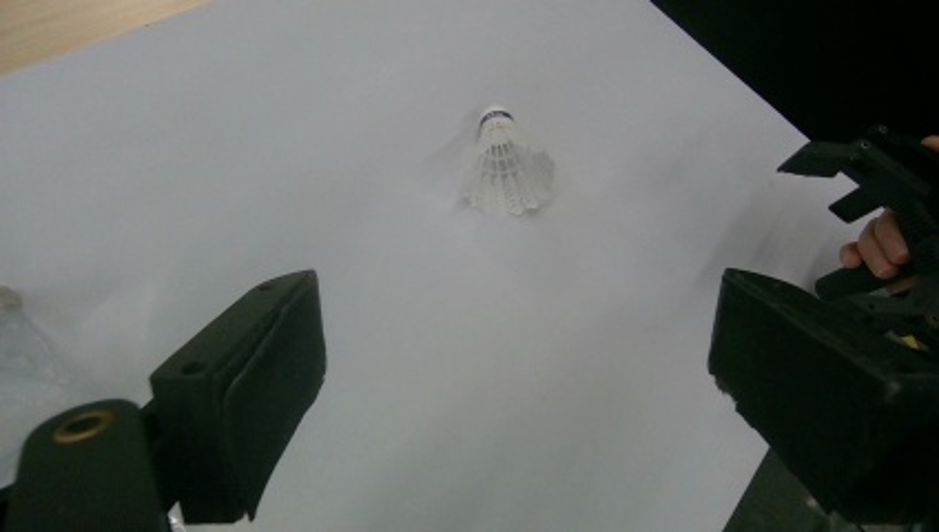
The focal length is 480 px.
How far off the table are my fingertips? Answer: 18.5 centimeters
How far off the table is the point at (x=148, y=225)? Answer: 0.0 centimeters
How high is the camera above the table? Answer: 28.7 centimeters
